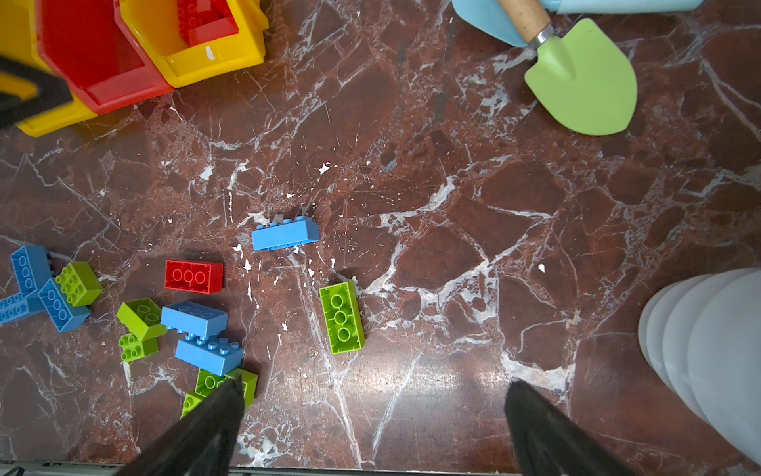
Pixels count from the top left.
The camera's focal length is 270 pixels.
**Question:** Before approaching the green trowel at pixel [585, 82], how far must I move horizontally and vertically to be lined up?
[A] 20 cm to the left, 10 cm down
[B] 20 cm to the left, 10 cm up
[C] 20 cm to the right, 10 cm down
[D] 20 cm to the right, 10 cm up
**Answer:** D

**Question:** how far is the hand from the green brick at pixel [341, 318] at the finger tips
[A] 99 cm
[B] 57 cm
[C] 19 cm
[D] 33 cm
**Answer:** C

**Question:** Looking at this photo, what's the depth of the green trowel at pixel [585, 82]?
[A] 25 cm
[B] 13 cm
[C] 48 cm
**Answer:** A

